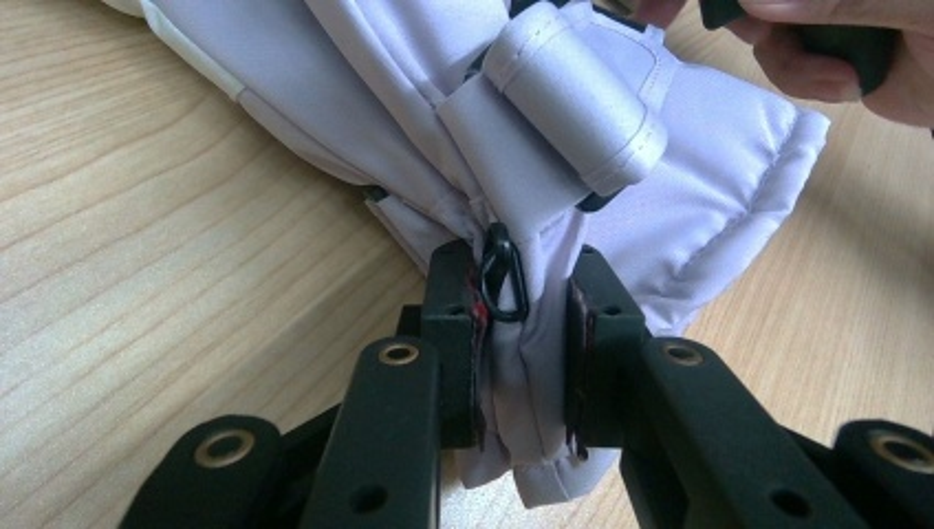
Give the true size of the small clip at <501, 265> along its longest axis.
roughly 1.7 cm

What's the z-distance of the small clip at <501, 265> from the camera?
roughly 8.6 cm

